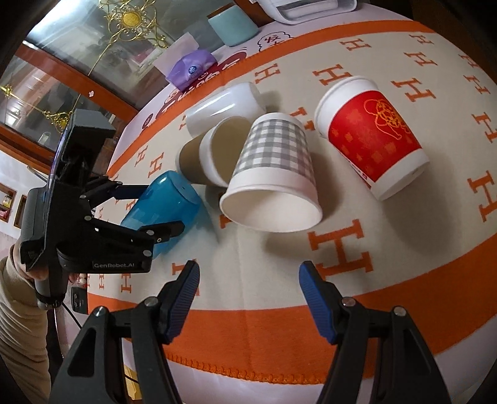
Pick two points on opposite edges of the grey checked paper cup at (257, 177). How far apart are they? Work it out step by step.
True size ≈ 5.8 cm
Endpoints: (228, 184), (312, 166)
Size in pixels = √((312 − 228)² + (184 − 166)²) = 86 px
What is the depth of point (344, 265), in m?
0.13
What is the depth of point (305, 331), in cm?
12.6
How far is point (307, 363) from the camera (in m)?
0.12
